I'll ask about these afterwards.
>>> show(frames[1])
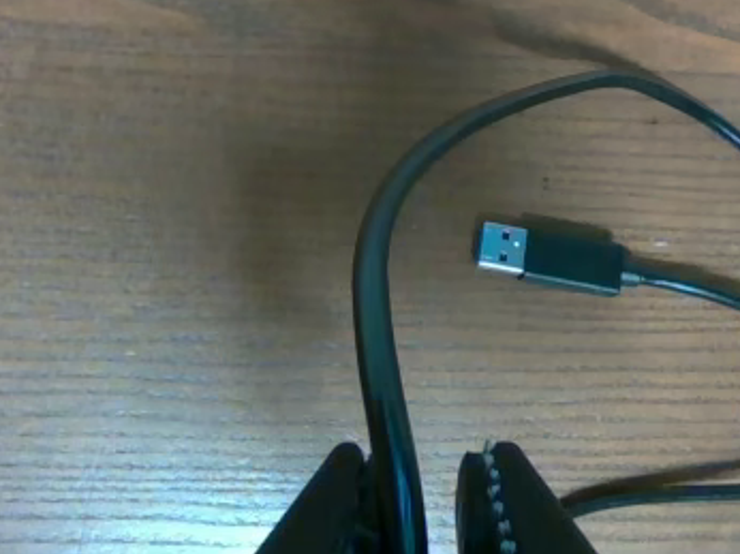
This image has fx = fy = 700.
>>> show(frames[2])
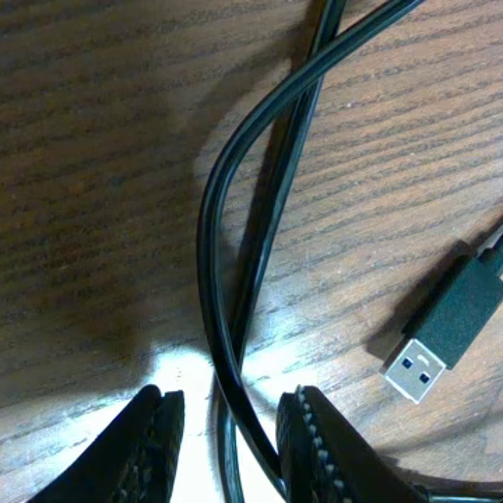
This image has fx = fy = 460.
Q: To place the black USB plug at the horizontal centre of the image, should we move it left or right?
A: left
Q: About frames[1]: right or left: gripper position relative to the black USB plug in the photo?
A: left
